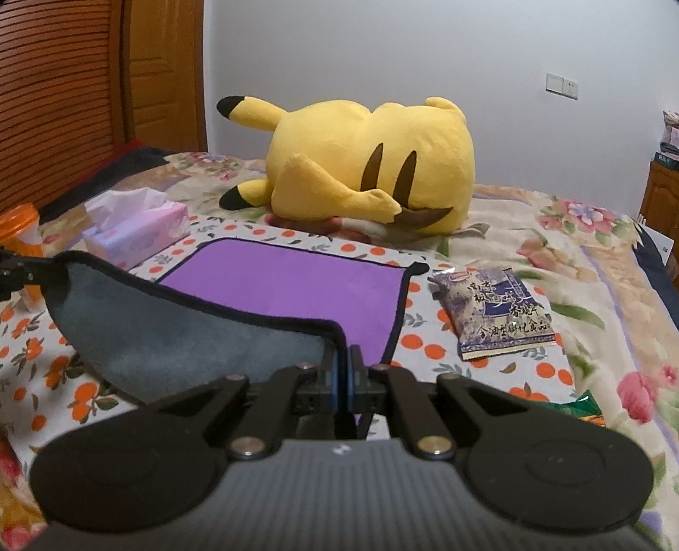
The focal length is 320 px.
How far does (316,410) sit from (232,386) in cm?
2.7

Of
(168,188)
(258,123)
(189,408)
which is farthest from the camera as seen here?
(168,188)

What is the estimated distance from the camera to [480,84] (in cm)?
119.7

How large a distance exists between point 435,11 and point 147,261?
1587 millimetres

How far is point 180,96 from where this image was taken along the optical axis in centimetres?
150.6

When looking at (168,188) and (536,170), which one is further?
(536,170)

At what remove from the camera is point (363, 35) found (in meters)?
1.26

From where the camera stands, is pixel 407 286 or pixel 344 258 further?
pixel 344 258

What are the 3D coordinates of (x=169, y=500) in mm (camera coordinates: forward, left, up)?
(36, 28, -36)

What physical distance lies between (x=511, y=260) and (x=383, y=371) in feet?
1.55

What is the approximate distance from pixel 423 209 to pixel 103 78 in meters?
1.01

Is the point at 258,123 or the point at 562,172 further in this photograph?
the point at 562,172

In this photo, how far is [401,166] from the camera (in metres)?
0.48

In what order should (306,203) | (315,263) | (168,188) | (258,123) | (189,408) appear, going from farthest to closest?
1. (168,188)
2. (258,123)
3. (306,203)
4. (315,263)
5. (189,408)

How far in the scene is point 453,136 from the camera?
0.45m

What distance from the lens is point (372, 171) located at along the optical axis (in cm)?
50.6

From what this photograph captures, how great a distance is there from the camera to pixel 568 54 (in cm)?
92.5

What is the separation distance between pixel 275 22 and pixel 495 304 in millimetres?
1850

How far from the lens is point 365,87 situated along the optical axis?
55.12 inches

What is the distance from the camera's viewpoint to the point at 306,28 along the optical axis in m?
1.31

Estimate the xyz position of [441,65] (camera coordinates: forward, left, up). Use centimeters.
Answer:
(121.8, -47.9, 100.0)

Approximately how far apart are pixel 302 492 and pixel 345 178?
51.6 centimetres

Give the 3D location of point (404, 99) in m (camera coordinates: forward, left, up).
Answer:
(1.373, -0.315, 0.863)
